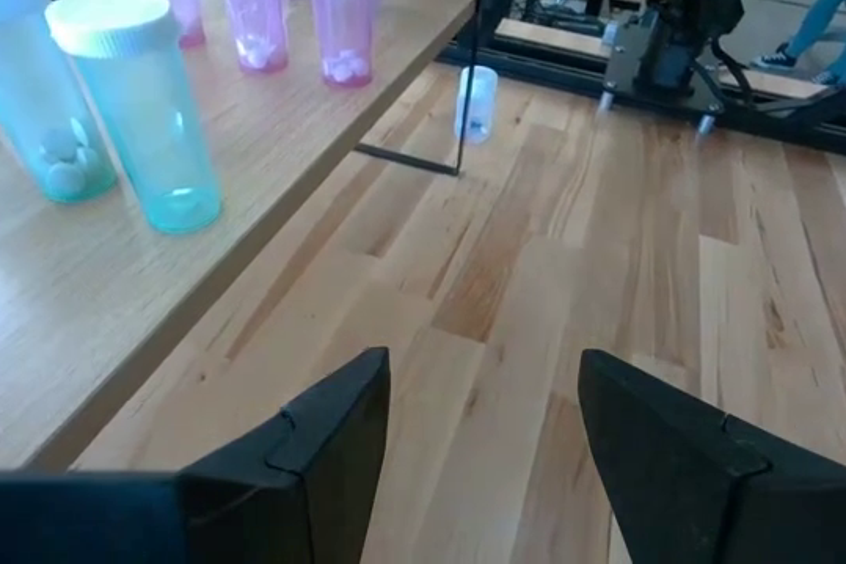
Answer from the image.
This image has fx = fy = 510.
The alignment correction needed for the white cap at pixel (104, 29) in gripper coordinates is 3.5 in left and 2.8 in up.
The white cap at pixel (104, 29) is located 4.6 in from the end effector's fingertips.
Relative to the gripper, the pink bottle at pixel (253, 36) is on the left.
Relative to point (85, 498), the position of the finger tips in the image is higher.
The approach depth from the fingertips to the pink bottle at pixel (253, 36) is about 6.0 in.
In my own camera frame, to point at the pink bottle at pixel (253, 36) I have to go up.
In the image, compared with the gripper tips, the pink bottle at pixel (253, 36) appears higher.
